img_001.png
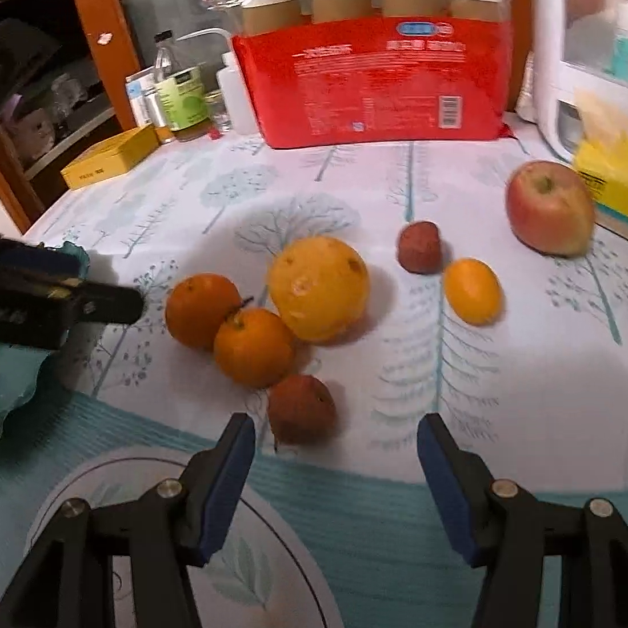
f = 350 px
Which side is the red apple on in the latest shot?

right

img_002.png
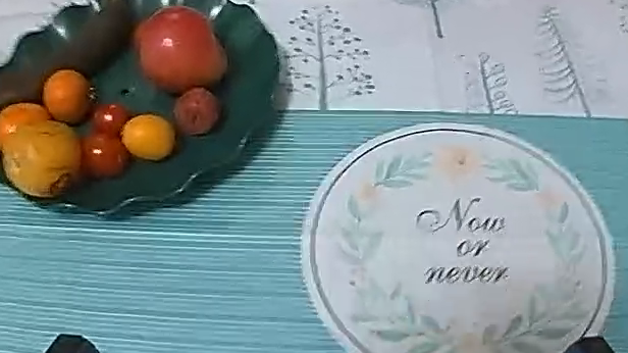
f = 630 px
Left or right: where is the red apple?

left

